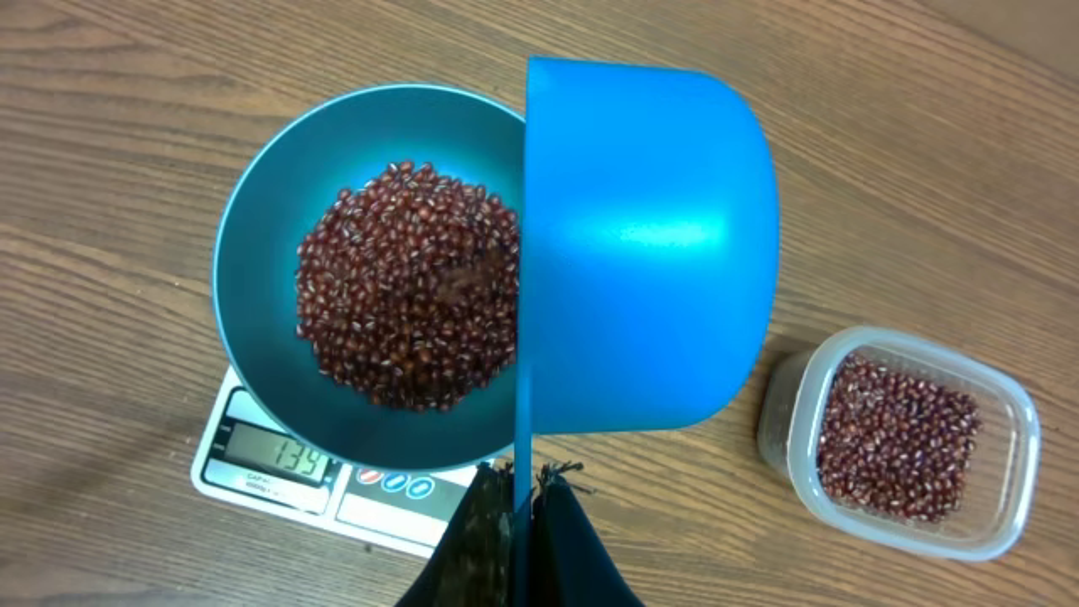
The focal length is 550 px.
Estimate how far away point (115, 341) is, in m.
0.297
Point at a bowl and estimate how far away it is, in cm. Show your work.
Pixel: (975, 533)
Endpoints: (872, 538), (930, 343)
Span in the image = √((930 − 872)² + (538 − 343)²) = 203 px
True span ≈ 11.8 cm
Distance from the camera = focal length × true span / span in the image = 550 × 11.8 / 203 = 32.0 cm
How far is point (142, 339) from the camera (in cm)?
30.0
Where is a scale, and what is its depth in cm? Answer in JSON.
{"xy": [260, 471], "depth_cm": 29.4}
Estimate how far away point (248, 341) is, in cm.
22.8
